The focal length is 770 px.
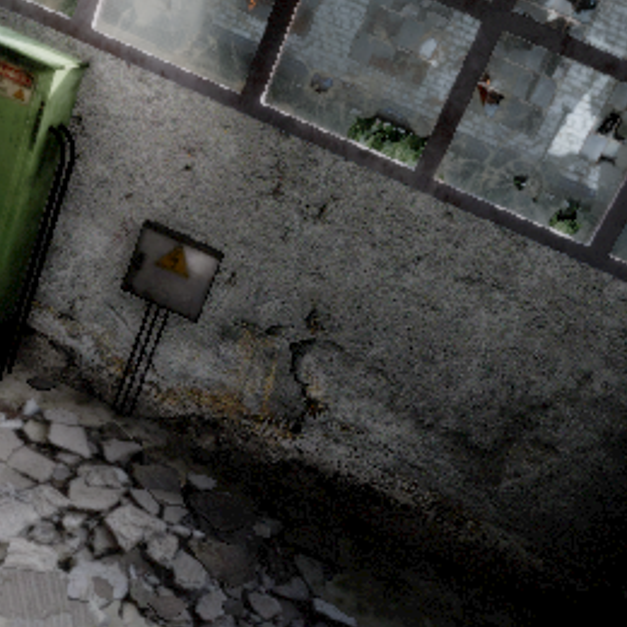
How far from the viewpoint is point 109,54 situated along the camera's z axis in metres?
5.36

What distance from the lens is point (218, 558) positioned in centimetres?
515

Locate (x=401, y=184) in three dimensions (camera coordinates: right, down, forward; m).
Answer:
(0.62, -0.91, 5.31)

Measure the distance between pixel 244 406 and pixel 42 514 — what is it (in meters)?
1.74

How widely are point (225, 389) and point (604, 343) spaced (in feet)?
9.29

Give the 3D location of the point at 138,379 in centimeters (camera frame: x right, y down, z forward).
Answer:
(-138, 50, 617)

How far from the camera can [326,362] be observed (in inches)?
231

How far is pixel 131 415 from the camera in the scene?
247 inches

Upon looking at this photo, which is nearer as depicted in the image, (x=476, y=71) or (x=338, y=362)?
(x=476, y=71)

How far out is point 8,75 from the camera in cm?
501

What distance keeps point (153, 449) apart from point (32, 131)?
2518 mm

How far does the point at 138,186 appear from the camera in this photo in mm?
5621

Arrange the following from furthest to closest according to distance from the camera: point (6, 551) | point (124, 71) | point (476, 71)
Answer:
point (124, 71), point (476, 71), point (6, 551)

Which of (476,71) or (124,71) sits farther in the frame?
(124,71)

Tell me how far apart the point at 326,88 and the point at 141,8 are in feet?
19.7

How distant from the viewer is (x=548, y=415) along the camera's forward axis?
5.72 metres

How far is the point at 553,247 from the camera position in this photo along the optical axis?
5.33m

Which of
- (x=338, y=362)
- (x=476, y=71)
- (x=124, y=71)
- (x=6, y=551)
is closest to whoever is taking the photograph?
(x=6, y=551)

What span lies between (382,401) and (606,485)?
1776 mm

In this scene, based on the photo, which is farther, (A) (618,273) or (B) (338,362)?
(B) (338,362)

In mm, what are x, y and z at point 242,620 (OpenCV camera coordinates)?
(-433, 1870, 4856)

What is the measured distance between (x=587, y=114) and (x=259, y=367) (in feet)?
80.3

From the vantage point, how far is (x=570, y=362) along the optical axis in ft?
18.2
